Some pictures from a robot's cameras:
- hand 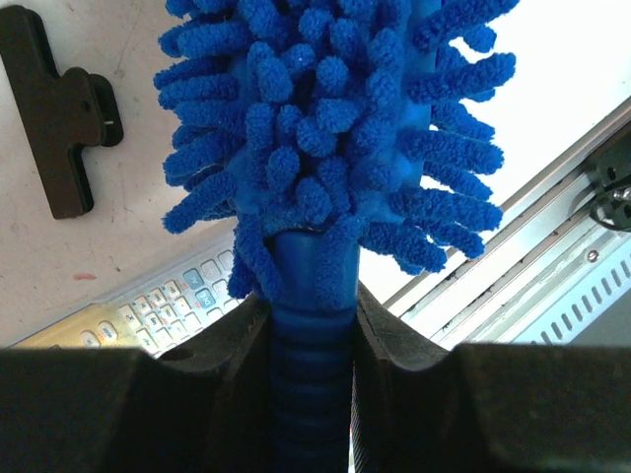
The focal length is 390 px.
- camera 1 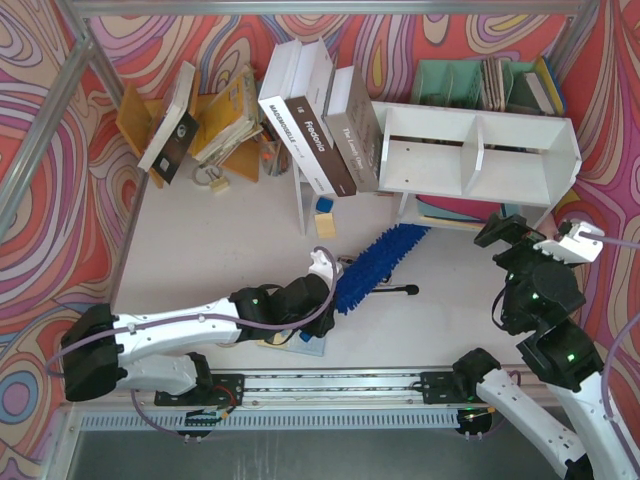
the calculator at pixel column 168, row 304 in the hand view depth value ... 21.3 centimetres
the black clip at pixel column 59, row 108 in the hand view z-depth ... 18.4 centimetres
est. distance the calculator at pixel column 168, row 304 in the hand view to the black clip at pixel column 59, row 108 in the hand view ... 11.1 centimetres
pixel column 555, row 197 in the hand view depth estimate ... 28.5 centimetres
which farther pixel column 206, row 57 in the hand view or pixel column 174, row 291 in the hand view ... Pixel column 174, row 291 in the hand view
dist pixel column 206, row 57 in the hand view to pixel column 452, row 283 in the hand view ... 22.8 centimetres
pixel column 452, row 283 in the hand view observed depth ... 27.4 centimetres
